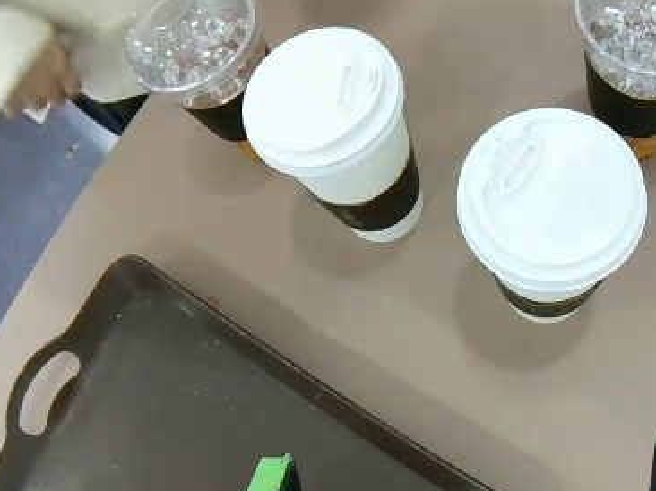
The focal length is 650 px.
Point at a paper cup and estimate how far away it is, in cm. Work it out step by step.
Pixel: (552, 190)
Endpoints: (481, 137), (614, 270)
Size in the image = √((614 − 481)² + (270 − 137)²) = 188 px
Real size ≈ 8.9 cm
Distance from the camera = focal length × real size / size in the image = 650 × 8.9 / 188 = 30.8 cm
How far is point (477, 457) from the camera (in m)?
0.422
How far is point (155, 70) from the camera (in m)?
0.382
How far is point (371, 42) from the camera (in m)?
0.344
